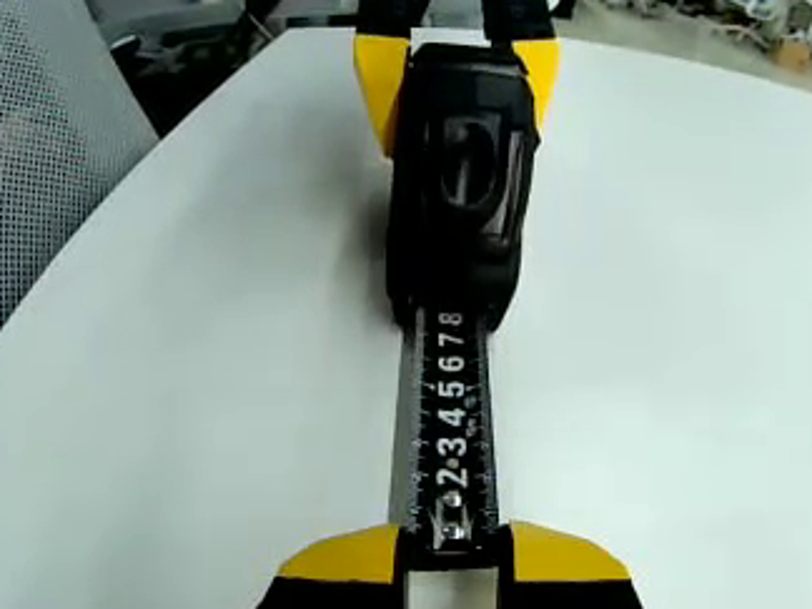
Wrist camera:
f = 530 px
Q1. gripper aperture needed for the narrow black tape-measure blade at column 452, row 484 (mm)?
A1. About 22 mm

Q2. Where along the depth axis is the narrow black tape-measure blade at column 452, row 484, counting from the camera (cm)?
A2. About 13.0 cm

